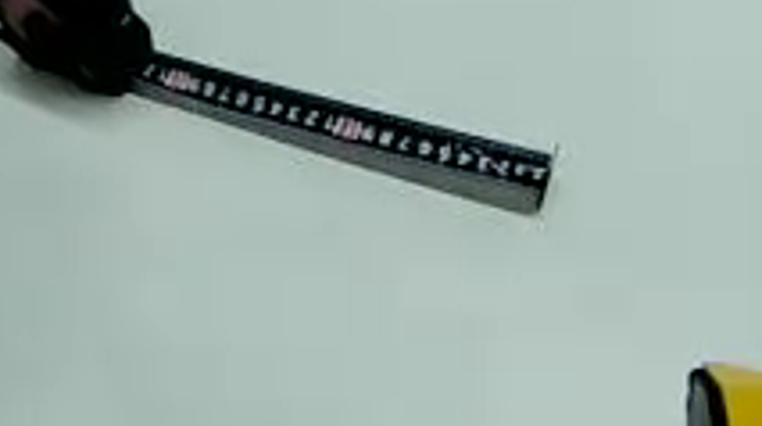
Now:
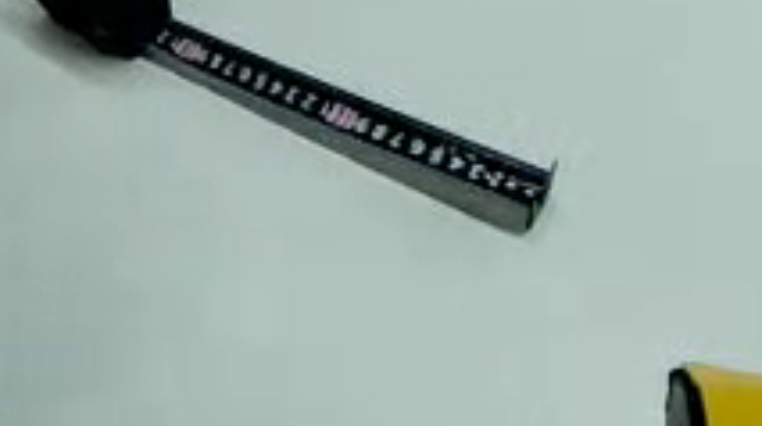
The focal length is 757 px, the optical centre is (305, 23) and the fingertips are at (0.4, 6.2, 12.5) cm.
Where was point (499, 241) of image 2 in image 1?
[512, 227]
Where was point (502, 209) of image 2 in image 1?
[512, 195]
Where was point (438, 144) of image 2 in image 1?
[444, 143]
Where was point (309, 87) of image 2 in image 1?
[310, 104]
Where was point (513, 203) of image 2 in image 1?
[523, 188]
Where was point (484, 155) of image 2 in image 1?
[489, 148]
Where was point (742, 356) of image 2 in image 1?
[755, 355]
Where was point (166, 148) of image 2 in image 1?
[165, 176]
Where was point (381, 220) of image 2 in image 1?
[394, 221]
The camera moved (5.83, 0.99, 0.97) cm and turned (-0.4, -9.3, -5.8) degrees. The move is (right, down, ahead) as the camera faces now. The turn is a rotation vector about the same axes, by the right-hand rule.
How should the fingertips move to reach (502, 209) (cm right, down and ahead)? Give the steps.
Match in image 1: (512, 195)
Lens distortion: small
Without the rotation = (512, 195) rotated by (0.4, 9.3, 5.8) degrees = (631, 227)
Disparity in x = 631 - 502 = 129 px
Pixels from centre = 631 - 305 = 326 px
Depth = (focal length * move right - pixels from centre * move ahead) / disparity = (757 * 5.83 - 326 * 0.97) / 129 = (4413.31 - 316.22) / 129 = 4097.09 / 129 = 31.8 cm
Right of the camera ≈ 8.6 cm
Down from the camera ≈ 8.2 cm
Offset = (right, down, depth) - fingertips = (8.6, 8.2, 31.8) - (0.4, 6.2, 12.5) = (8.2, 2.0, 19.3) cm
Would closing now pinch that exact spot? no
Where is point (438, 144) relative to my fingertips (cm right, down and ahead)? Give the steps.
Match in image 1: (444, 143)
Lens distortion: small
Without the rotation = (444, 143) rotated by (0.4, 9.3, 5.8) degrees = (562, 163)
Disparity in x = 562 - 438 = 124 px
Pixels from centre = 562 - 305 = 257 px
Depth = (focal length * move right - pixels from centre * move ahead) / disparity = (757 * 5.83 - 257 * 0.97) / 124 = (4413.31 - 249.29) / 124 = 4164.02 / 124 = 33.6 cm
Right of the camera ≈ 6.0 cm
Down from the camera ≈ 5.5 cm
Offset = (right, down, depth) - fingertips = (6.0, 5.5, 33.6) - (0.4, 6.2, 12.5) = (5.6, -0.7, 21.1) cm
Would closing now pinch that exact spot? no
